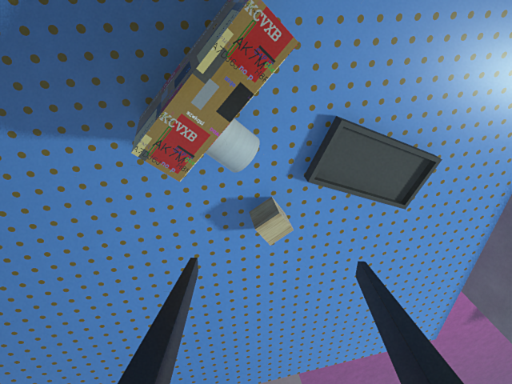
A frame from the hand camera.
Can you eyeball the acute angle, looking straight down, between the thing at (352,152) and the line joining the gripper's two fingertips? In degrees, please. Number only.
22
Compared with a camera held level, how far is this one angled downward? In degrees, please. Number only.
55
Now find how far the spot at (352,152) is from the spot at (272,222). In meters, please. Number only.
0.114
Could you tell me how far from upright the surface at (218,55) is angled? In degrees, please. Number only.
90
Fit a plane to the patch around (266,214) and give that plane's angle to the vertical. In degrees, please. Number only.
0
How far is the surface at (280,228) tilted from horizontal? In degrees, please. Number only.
0
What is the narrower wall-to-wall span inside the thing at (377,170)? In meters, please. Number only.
0.062
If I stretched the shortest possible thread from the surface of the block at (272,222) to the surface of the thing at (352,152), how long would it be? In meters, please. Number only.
0.042
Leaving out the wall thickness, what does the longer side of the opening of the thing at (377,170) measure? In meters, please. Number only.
0.137
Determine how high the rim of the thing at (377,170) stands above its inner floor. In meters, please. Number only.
0.008
